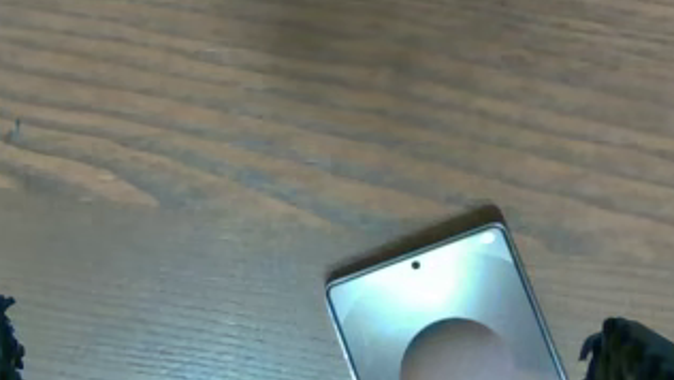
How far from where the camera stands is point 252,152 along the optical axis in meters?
0.29

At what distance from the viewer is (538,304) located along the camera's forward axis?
0.29 metres

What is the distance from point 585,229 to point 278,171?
13.0 cm

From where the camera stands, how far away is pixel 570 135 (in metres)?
0.30

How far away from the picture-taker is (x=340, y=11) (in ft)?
0.97

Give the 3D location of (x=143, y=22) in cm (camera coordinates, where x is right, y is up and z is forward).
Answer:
(-8.5, 7.3, 29.4)

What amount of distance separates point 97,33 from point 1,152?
6.6 centimetres

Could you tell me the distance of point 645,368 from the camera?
8.9 centimetres

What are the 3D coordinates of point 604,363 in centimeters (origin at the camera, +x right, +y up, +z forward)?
(3.7, -2.4, 10.0)

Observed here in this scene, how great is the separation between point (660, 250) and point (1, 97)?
0.29 m

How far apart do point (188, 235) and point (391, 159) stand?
0.298 feet

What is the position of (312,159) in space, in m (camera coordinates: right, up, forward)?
(-0.011, 0.013, 0.294)

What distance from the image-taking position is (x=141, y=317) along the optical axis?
0.949ft

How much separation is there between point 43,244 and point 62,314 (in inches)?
1.19

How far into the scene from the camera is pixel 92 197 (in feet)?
0.95

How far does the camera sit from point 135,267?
29.0cm

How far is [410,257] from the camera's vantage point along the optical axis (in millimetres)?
283

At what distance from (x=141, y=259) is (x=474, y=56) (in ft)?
0.54
